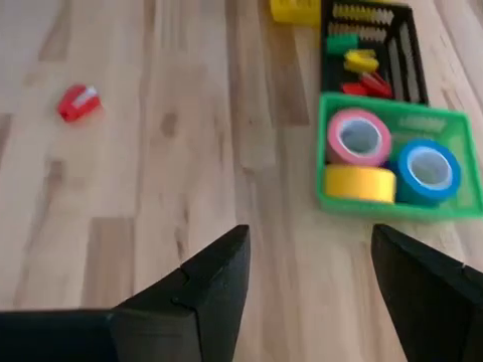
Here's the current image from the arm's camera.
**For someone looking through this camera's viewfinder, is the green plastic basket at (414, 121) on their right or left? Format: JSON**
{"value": "right"}

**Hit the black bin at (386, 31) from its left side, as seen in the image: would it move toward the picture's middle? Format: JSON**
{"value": "no"}

